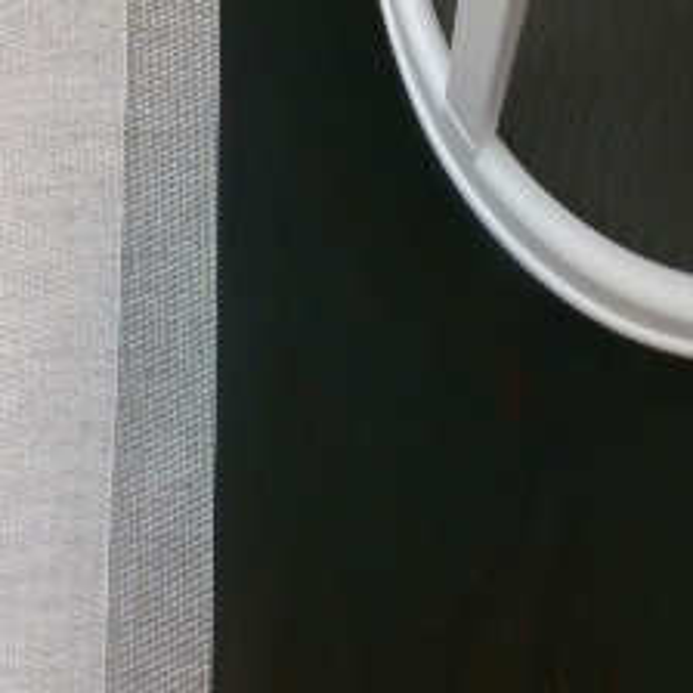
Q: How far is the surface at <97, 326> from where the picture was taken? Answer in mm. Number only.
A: 325
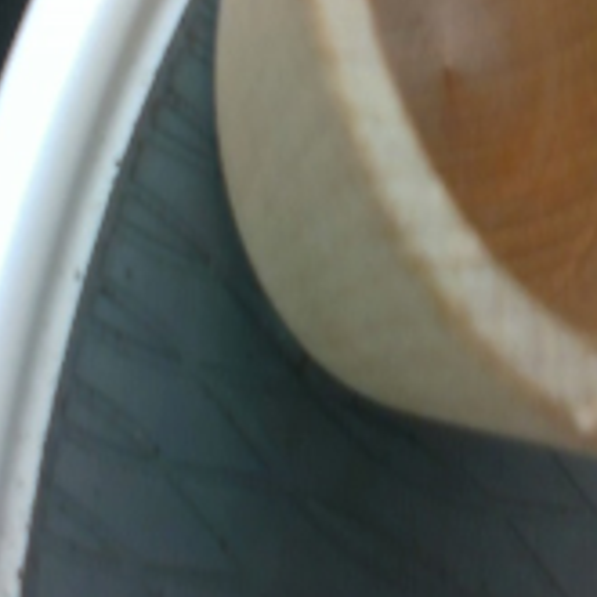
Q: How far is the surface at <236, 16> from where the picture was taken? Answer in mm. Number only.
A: 91
